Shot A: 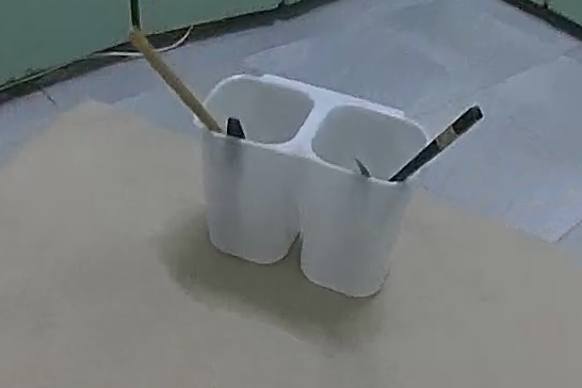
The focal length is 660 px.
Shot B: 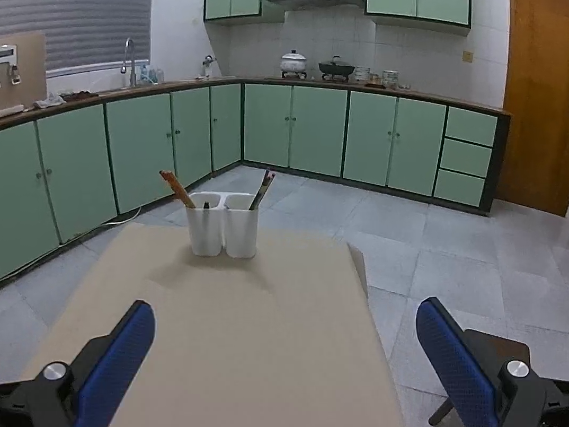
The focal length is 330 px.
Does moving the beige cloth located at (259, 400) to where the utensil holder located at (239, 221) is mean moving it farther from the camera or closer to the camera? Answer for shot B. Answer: farther
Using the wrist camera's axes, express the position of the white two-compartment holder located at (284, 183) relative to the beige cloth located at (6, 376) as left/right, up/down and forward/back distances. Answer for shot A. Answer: right by 0.191 meters, up by 0.130 meters, forward by 0.002 meters
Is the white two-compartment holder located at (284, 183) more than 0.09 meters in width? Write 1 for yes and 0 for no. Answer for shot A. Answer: 1
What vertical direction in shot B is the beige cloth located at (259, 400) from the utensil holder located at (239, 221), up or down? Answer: down
